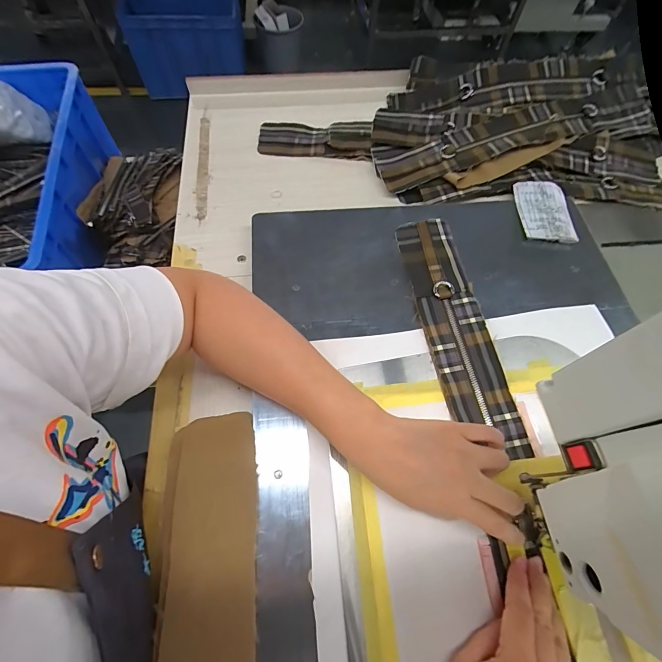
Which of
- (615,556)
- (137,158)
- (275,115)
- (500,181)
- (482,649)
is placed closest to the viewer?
(615,556)

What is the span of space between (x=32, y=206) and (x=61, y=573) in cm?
67.8

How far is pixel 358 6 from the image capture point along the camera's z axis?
2.022 meters

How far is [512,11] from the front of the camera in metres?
1.840

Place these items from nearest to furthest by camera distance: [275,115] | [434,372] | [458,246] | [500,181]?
1. [434,372]
2. [458,246]
3. [500,181]
4. [275,115]

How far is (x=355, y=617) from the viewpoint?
0.286 metres

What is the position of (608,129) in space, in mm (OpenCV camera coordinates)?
(436, -316, 553)

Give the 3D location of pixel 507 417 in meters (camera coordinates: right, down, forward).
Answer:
(0.181, 0.088, 0.360)

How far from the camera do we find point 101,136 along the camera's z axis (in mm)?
778

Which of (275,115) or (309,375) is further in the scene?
(275,115)

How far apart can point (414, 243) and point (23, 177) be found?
0.701m

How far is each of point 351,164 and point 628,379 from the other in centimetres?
48.1

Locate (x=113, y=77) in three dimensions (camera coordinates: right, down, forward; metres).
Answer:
(-1.049, -1.220, 1.695)

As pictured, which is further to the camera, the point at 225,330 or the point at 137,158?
the point at 137,158

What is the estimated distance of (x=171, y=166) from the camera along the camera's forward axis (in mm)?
746

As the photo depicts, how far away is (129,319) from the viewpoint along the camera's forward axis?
0.273 meters

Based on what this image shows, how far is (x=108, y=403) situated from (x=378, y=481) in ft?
0.829

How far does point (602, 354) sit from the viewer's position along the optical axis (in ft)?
0.639

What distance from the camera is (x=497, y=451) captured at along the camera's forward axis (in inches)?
12.08

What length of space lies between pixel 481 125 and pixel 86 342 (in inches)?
23.36

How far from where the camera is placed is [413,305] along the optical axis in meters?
0.415

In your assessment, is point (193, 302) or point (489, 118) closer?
point (193, 302)

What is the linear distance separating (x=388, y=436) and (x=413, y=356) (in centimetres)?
11.7
